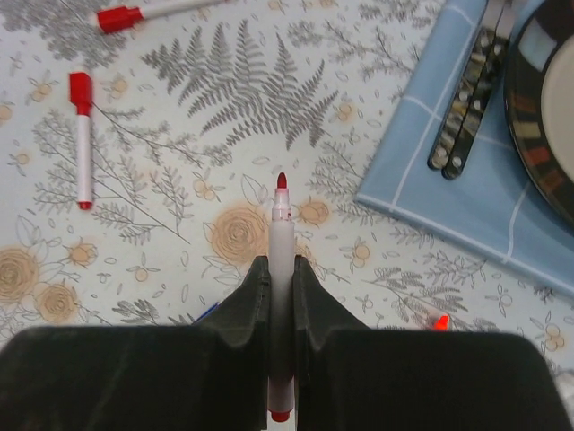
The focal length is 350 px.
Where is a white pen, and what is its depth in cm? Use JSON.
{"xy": [81, 81], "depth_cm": 26.3}
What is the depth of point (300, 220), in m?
0.257
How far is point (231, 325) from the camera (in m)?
0.078
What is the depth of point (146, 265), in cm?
25.4
